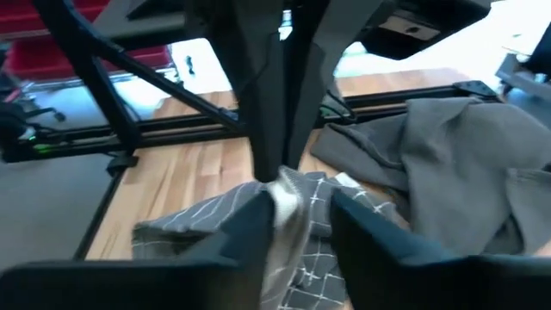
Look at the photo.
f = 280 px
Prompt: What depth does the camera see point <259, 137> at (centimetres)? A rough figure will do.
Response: 10 centimetres

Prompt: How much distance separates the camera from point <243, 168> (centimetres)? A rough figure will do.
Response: 51 centimetres

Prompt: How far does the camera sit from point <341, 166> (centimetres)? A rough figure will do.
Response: 47 centimetres

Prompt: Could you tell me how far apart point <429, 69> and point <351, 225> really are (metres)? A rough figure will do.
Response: 0.74 metres

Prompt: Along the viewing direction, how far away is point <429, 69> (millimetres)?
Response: 682 millimetres

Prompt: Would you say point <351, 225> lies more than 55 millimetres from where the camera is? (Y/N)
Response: Y

